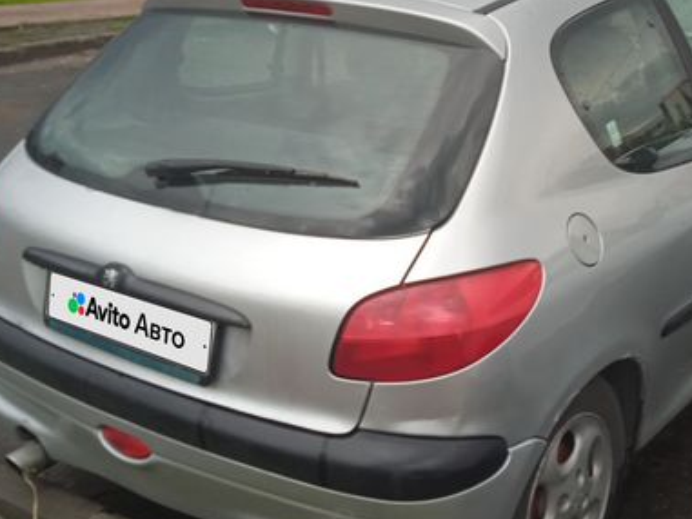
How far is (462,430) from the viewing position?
2376 millimetres

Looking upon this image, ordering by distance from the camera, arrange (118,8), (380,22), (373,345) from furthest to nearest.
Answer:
(118,8) → (380,22) → (373,345)

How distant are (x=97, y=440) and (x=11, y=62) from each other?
29.8 ft

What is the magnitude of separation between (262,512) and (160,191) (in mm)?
811

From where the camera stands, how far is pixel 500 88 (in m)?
2.61

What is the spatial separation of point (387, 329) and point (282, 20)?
1.00m

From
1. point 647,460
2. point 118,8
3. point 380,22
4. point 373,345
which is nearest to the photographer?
point 373,345

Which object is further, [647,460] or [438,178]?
[647,460]

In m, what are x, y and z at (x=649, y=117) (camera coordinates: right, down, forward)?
(0.86, -0.41, 3.06)

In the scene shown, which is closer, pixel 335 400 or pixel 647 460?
pixel 335 400

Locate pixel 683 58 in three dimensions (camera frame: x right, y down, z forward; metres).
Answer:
(1.04, -0.62, 3.30)

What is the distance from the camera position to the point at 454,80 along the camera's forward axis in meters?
2.62

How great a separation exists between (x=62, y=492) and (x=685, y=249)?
1884 mm

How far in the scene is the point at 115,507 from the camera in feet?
11.1

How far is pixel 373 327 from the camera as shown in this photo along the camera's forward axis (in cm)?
234

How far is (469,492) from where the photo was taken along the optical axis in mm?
2394

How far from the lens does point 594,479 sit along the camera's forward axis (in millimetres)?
2828

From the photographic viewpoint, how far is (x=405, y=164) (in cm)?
251

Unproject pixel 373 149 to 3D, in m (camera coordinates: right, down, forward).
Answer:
(0.06, -0.26, 2.58)

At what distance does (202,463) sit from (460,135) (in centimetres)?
96

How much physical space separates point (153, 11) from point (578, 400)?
1672 mm

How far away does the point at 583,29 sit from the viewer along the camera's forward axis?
2961 mm

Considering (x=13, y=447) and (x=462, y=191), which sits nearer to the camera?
(x=462, y=191)
